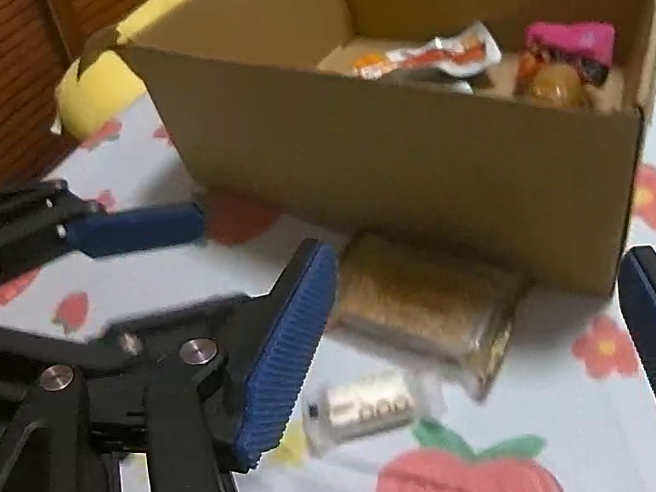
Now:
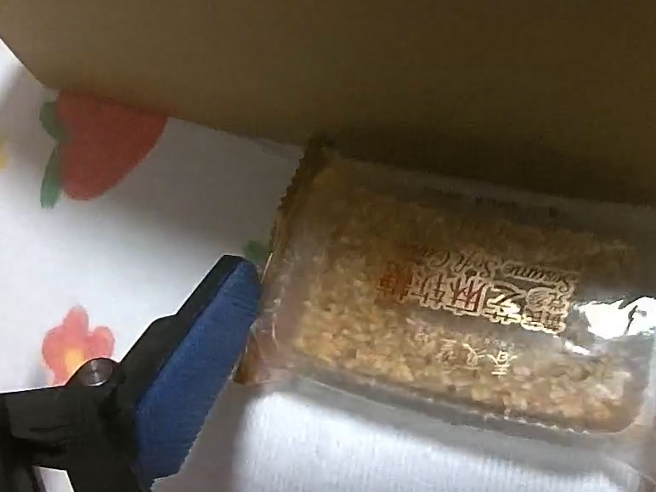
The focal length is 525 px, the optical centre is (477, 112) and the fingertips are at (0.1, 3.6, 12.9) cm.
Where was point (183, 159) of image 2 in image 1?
[290, 233]
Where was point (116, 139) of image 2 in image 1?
[250, 219]
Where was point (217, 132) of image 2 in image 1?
[308, 224]
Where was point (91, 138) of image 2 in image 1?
[233, 216]
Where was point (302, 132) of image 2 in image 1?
[354, 224]
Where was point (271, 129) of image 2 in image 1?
[338, 223]
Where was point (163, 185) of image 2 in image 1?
[278, 244]
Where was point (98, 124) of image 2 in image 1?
[238, 209]
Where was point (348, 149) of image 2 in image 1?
[375, 232]
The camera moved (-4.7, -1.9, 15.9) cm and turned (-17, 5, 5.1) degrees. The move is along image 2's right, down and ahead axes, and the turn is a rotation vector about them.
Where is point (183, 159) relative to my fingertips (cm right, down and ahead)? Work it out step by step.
Same point in image 1: (290, 233)
Lens distortion: too large to triangulate
Depth: about 14.8 cm
Right of the camera: about -9.3 cm
Down from the camera: about 1.5 cm
From the fingertips = (right, down, depth) - fingertips = (-9.3, 1.5, 14.8) - (0.1, 3.6, 12.9) = (-9.4, -2.1, 1.9) cm
Between the fingers? no
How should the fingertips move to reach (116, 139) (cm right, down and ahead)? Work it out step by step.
Same point in image 1: (250, 219)
Lens distortion: too large to triangulate
Depth: about 15.5 cm
Right of the camera: about -12.9 cm
Down from the camera: about 1.0 cm
From the fingertips = (right, down, depth) - fingertips = (-12.9, 1.0, 15.5) - (0.1, 3.6, 12.9) = (-13.0, -2.6, 2.6) cm
Between the fingers? no
